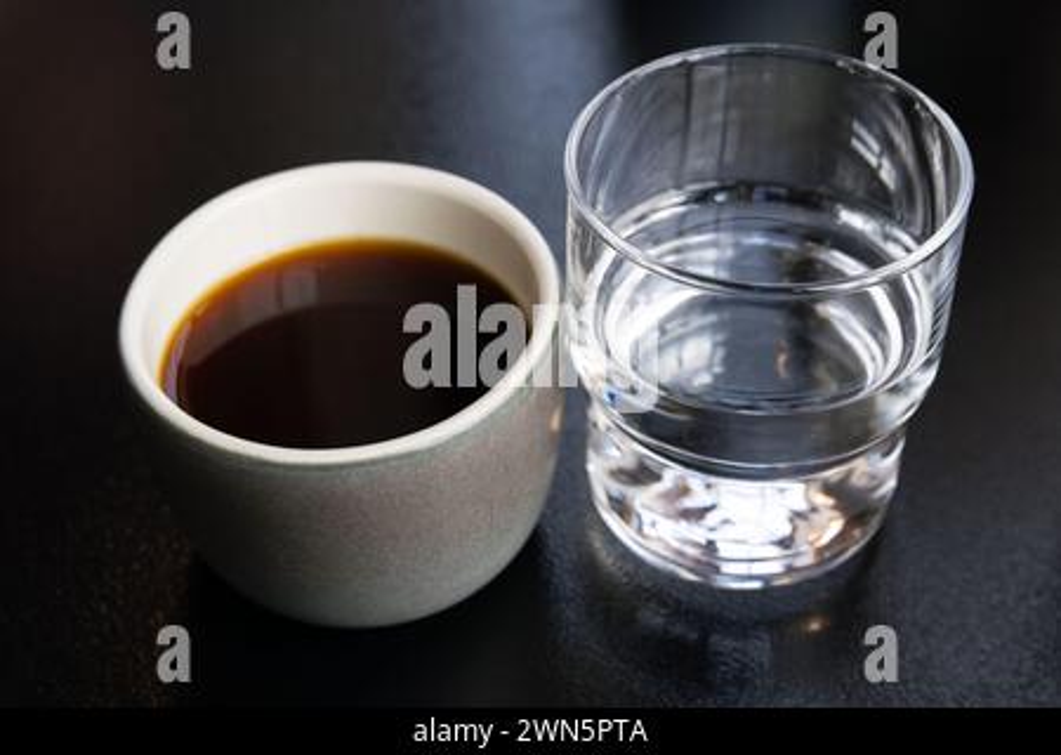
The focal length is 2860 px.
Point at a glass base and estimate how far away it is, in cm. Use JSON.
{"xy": [739, 510], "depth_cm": 57.4}
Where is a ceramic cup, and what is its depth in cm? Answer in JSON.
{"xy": [376, 489], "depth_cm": 52.5}
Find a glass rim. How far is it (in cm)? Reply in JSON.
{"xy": [748, 284], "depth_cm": 52.0}
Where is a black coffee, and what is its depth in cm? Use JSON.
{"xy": [321, 343], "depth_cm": 57.2}
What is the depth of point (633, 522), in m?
0.583
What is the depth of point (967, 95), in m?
0.680
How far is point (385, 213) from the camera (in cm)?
58.5
